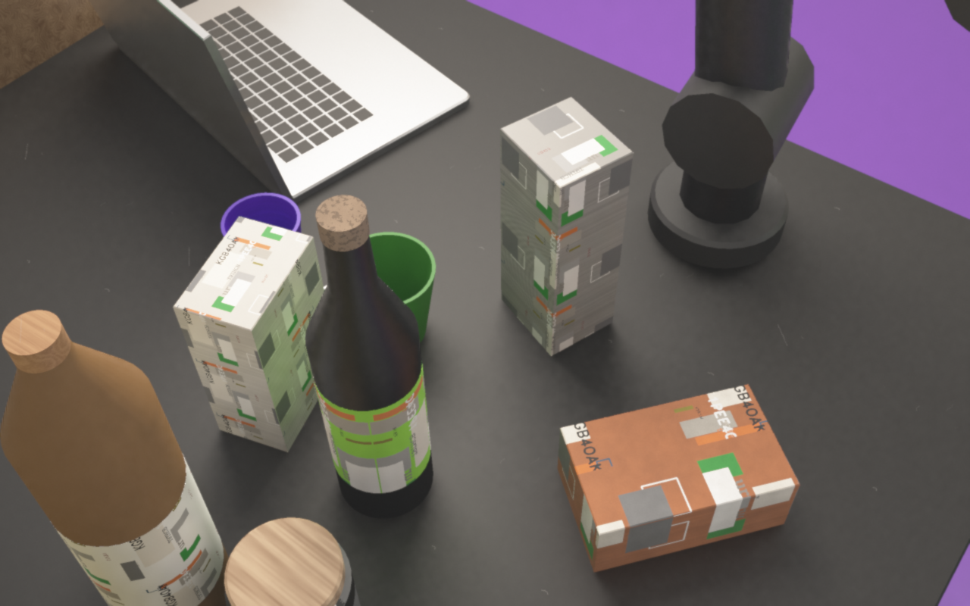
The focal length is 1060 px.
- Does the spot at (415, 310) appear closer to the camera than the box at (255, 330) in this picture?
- No.
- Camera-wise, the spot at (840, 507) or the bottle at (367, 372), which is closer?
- The bottle at (367, 372).
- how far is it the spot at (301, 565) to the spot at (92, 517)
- About 14.4 cm.
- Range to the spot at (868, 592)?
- About 78.1 cm.
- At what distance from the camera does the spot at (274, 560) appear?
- About 70.0 cm.
